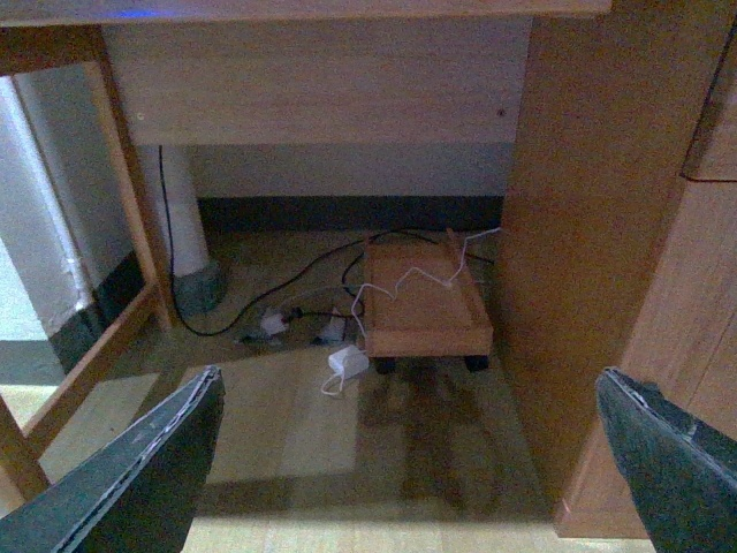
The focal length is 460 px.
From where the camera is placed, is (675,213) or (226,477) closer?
(675,213)

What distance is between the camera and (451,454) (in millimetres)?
773

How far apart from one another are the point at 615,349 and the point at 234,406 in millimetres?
670

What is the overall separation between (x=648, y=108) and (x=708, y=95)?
0.078m

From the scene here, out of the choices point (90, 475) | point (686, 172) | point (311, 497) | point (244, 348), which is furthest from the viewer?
point (244, 348)

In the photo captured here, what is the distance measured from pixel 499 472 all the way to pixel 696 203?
525 mm

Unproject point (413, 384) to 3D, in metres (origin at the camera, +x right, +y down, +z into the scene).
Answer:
(0.089, 0.203, 0.911)

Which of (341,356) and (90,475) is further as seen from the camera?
(341,356)

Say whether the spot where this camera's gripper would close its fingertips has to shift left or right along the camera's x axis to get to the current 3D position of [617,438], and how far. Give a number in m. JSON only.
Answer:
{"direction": "right", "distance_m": 0.043}

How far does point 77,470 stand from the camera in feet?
0.223

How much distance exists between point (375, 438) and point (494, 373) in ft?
0.931

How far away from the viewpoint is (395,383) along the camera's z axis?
913 millimetres

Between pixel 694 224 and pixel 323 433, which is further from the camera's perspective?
pixel 323 433

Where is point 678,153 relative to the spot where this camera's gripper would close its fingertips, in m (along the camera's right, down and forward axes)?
(0.260, -0.133, 0.292)

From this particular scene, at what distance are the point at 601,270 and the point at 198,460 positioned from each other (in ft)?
1.724

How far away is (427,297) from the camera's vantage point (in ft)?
3.313

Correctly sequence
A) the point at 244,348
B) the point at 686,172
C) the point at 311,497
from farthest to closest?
the point at 244,348 → the point at 311,497 → the point at 686,172

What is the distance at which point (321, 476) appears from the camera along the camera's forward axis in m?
0.743

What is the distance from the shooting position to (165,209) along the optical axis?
101.8cm

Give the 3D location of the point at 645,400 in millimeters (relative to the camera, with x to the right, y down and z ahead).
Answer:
(53, 23, 87)

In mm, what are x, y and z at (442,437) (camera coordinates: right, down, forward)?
(130, 272, 803)

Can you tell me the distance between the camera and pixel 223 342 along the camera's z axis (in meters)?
1.037

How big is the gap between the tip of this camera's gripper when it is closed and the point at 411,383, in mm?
834

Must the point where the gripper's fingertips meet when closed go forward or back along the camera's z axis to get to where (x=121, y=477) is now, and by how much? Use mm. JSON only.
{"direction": "back", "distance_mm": 33}

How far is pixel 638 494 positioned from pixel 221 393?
0.286 feet

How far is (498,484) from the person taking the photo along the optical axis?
72.3cm

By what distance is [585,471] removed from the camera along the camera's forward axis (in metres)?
0.564
